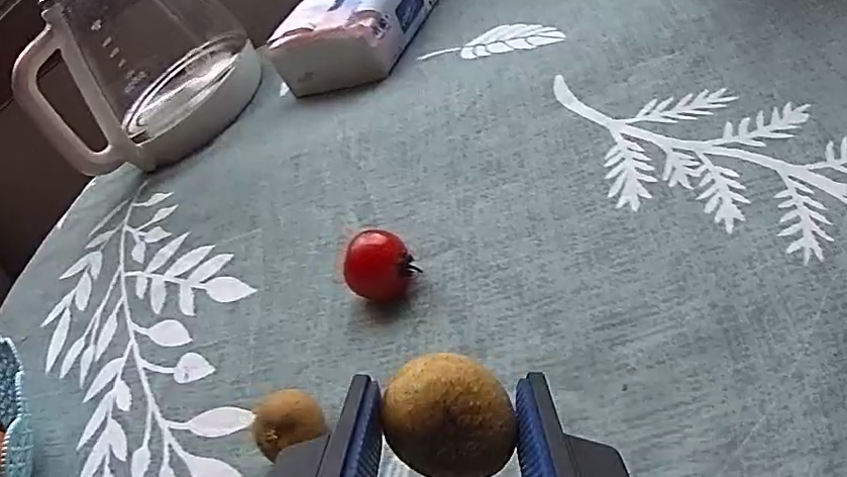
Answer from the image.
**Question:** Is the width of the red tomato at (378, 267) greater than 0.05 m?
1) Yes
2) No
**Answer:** 2)

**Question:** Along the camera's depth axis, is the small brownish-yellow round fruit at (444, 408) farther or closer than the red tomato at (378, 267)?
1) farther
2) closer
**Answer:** 2)

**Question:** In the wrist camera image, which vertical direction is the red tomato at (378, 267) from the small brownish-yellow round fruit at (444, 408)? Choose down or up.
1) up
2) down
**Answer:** 1)

